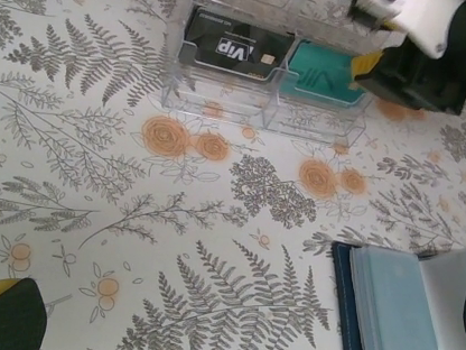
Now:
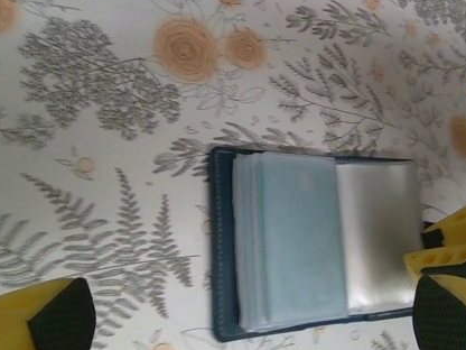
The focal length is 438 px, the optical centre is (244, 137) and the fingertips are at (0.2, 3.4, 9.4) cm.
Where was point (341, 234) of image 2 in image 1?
[429, 312]
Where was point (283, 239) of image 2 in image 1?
[388, 308]
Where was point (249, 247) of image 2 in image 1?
[365, 310]
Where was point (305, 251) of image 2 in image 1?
[404, 319]
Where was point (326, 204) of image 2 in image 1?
[415, 287]
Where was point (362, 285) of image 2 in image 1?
out of view
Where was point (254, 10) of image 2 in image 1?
[356, 158]
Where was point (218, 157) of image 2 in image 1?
[339, 248]
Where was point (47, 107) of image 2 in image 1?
[244, 203]
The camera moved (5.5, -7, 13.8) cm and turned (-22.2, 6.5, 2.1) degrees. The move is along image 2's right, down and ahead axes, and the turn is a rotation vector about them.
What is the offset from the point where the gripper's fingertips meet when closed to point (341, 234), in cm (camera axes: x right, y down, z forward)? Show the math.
Same point in image 1: (429, 312)
Lens distortion: small
Without the rotation = (429, 312) rotated by (22.2, -6.5, -2.1) degrees = (365, 125)
Disparity in y = 125 − 234 = -109 px
Pixels from centre = 125 − 137 = -12 px
Depth = (focal length × move down − pixels from centre × move ahead) ÷ disparity = (438 × (-7) − (-12) × 13.8) ÷ (-109) = (-3066 − (-165.6)) ÷ (-109) = -2900.4 ÷ (-109) = 26.6 cm
Right of the camera = (x − centre x) × depth ÷ focal length = (341 − 244) × 26.6 ÷ 438 = 5.9 cm
Down from the camera = (y − centre y) × depth ÷ focal length = (234 − 137) × 26.6 ÷ 438 = 5.9 cm
Offset = (right, down, depth) − fingertips = (5.9, 5.9, 26.6) − (0.2, 3.4, 9.4) = (5.7, 2.5, 17.2) cm
Between the fingers? no
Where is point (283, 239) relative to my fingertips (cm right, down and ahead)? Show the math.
Same point in image 1: (388, 308)
Lens distortion: small
Without the rotation = (388, 308) rotated by (22.2, -6.5, -2.1) degrees = (329, 124)
Disparity in y = 124 − 239 = -115 px
Pixels from centre = 124 − 137 = -13 px
Depth = (focal length × move down − pixels from centre × move ahead) ÷ disparity = (438 × (-7) − (-13) × 13.8) ÷ (-115) = (-3066 − (-179.4)) ÷ (-115) = -2886.6 ÷ (-115) = 25.1 cm
Right of the camera = (x − centre x) × depth ÷ focal length = (283 − 244) × 25.1 ÷ 438 = 2.2 cm
Down from the camera = (y − centre y) × depth ÷ focal length = (239 − 137) × 25.1 ÷ 438 = 5.8 cm
Offset = (right, down, depth) − fingertips = (2.2, 5.8, 25.1) − (0.2, 3.4, 9.4) = (2.0, 2.4, 15.7) cm
Between the fingers? no
